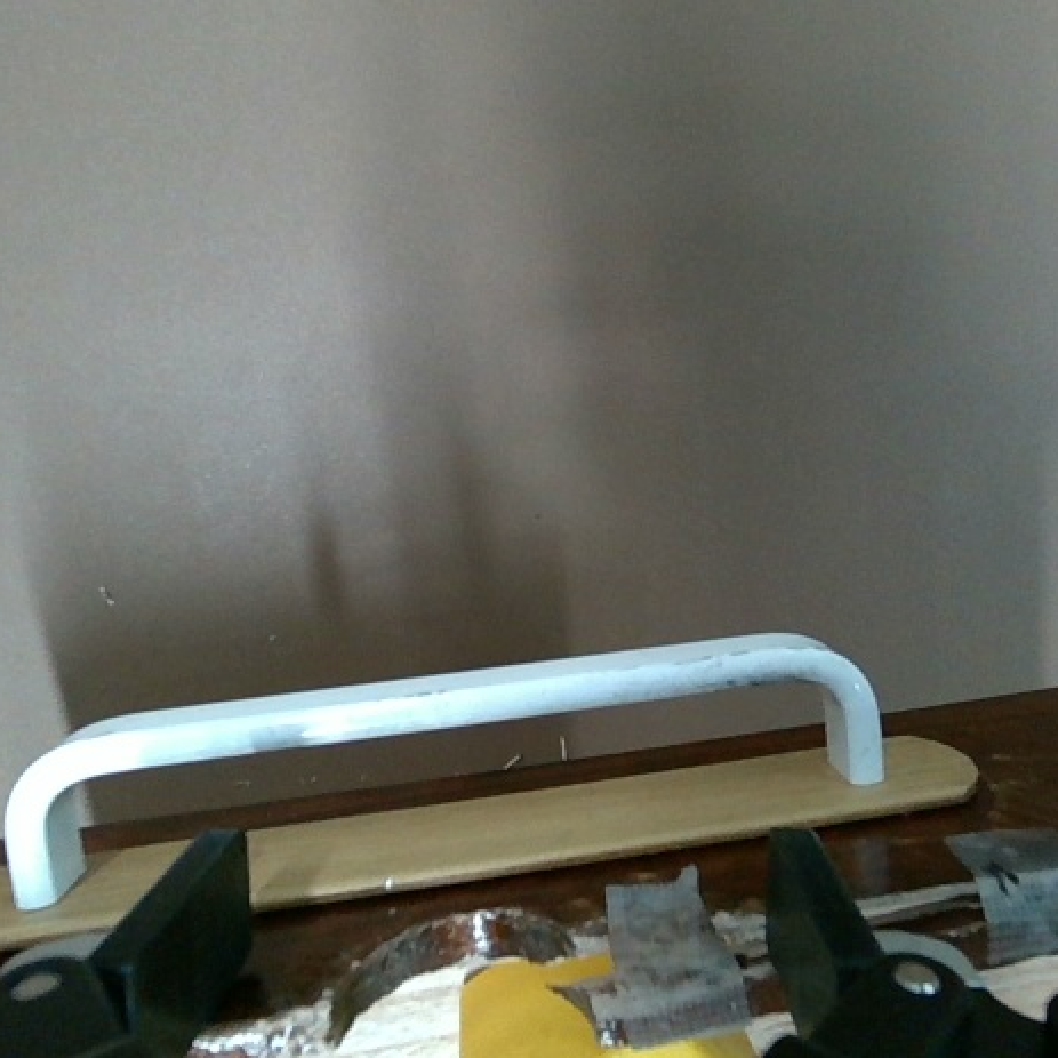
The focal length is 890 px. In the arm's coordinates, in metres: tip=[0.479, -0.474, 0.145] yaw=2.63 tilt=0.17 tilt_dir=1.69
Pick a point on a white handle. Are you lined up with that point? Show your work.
White handle: at (177, 736)
Spot straight below the gripper: (511, 854)
Offset right in the image ≈ -0.060 m
Offset up in the image ≈ 0.024 m
Image right, in the arm's axes = (cos(yaw), sin(yaw)) = (cos(2.63), sin(2.63)) = (-0.872, 0.490)
Image up, in the arm's axes = (-sin(yaw), cos(yaw)) = (-0.490, -0.872)
Move = offset right × image right + offset up × image up = -0.060 × (-0.872, 0.490) + 0.024 × (-0.490, -0.872) = (0.041, -0.050) m
Target = tip + move = (0.479, -0.474) + (0.041, -0.050) = (0.520, -0.524) m
Length of the move = √(0.041² + (-0.050)²) = 0.065 m
Lined up (within 0.02 m)? 0.065 ≥ 0.02, so no
